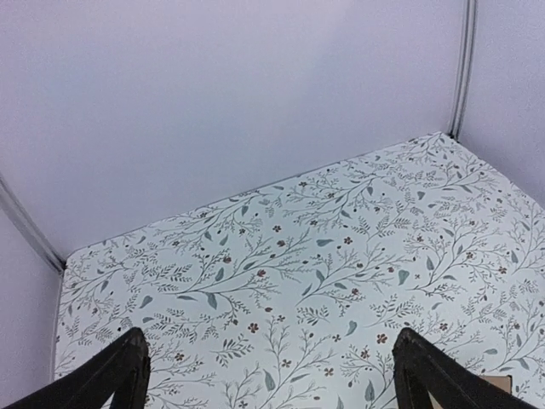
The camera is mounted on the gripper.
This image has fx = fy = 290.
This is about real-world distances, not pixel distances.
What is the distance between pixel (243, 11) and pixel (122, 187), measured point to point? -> Approx. 42.6 centimetres
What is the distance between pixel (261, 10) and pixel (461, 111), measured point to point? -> Approx. 66.8 centimetres
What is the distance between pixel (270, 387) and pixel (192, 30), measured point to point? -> Approx. 57.9 centimetres
